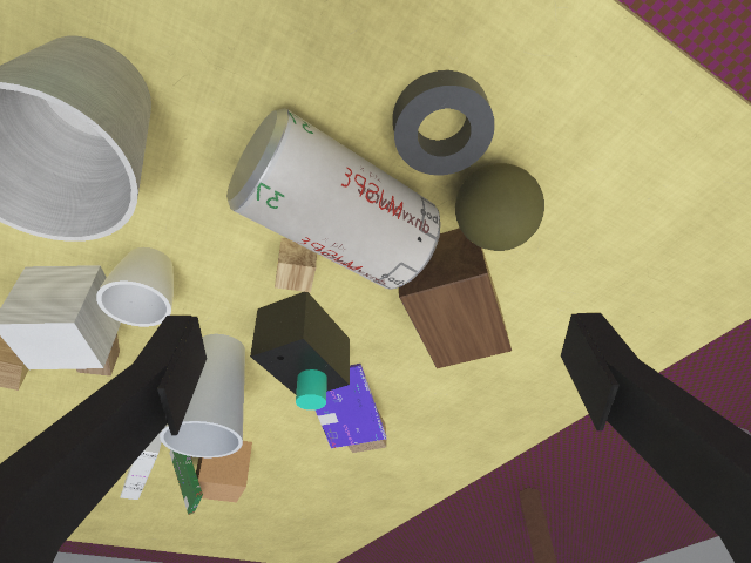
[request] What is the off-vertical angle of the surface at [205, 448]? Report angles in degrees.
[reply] 6
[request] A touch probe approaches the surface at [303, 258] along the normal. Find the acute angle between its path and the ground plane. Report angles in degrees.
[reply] 0
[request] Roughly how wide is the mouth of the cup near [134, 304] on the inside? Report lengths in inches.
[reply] 1.7
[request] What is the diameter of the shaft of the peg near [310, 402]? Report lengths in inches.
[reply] 1.0
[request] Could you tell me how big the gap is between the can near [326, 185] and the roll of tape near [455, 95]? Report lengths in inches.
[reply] 0.5
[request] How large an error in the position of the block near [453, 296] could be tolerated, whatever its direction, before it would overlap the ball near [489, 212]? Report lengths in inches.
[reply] 0.3
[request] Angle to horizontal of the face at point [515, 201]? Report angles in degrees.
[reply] 47
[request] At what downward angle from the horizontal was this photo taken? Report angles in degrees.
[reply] 43
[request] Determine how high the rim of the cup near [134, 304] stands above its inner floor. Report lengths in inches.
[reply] 1.6
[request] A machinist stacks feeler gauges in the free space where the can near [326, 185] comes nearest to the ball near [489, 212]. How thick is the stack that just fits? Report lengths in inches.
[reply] 0.4
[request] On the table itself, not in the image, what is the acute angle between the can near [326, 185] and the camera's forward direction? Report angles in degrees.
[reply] 50
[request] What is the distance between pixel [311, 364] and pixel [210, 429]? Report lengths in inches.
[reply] 4.7
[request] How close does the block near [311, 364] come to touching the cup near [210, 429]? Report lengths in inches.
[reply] 1.4
